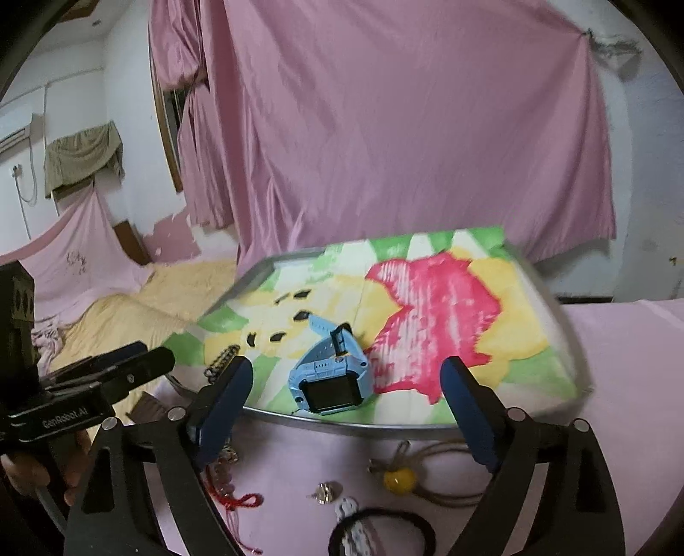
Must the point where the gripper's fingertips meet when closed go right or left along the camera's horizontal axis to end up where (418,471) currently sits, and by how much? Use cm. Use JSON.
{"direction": "right", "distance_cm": 4.4}

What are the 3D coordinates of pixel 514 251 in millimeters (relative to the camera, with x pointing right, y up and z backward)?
(202, 44, -262)

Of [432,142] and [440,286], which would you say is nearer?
[440,286]

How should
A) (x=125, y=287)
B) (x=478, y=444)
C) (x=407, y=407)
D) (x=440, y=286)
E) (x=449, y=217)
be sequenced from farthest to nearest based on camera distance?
(x=125, y=287), (x=449, y=217), (x=440, y=286), (x=407, y=407), (x=478, y=444)

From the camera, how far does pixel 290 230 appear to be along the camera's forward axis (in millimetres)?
893

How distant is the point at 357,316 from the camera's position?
27.1 centimetres

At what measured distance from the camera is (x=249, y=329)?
0.938 feet

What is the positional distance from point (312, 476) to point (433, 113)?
958mm

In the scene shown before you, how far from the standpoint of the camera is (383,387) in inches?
7.23

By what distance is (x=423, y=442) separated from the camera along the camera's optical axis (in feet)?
0.460

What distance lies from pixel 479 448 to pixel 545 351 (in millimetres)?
152

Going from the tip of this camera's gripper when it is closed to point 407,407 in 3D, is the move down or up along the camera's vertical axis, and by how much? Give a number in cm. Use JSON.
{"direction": "down", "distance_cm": 4.5}

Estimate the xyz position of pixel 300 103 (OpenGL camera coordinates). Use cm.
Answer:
(-16.0, 67.3, -77.7)

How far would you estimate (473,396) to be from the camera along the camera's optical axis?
0.252 ft

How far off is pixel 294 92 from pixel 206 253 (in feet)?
4.136

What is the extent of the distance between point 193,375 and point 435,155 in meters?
0.893

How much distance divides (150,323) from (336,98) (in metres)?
1.222

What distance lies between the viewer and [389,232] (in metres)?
0.911

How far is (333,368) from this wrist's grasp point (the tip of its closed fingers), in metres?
0.033

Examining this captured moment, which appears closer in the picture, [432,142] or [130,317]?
[432,142]

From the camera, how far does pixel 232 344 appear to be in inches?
10.32

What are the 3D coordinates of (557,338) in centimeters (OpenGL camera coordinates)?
(17.1, -4.0, -15.6)

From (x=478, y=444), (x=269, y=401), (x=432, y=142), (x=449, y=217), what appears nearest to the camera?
(x=478, y=444)

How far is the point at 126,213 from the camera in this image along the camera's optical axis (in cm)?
177.7

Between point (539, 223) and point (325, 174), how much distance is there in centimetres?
79.2

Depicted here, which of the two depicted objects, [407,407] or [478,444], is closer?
[478,444]

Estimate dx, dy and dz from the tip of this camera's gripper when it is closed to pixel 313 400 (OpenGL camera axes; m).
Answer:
(-0.021, -0.038, -0.034)
